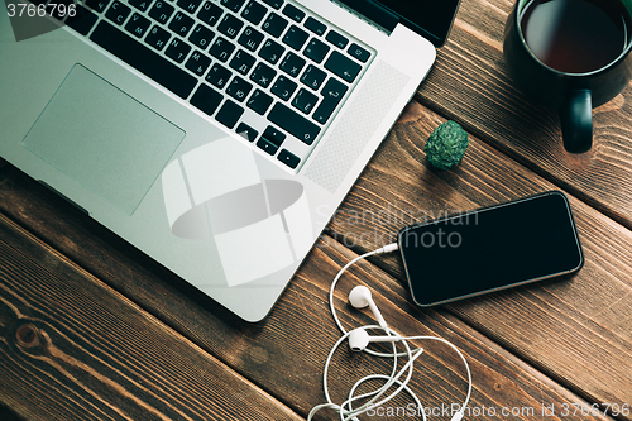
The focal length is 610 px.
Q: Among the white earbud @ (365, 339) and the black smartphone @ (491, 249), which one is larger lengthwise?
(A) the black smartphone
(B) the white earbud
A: A
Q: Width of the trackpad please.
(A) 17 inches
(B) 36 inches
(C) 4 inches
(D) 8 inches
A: C
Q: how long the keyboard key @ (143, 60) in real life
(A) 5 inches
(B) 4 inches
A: B
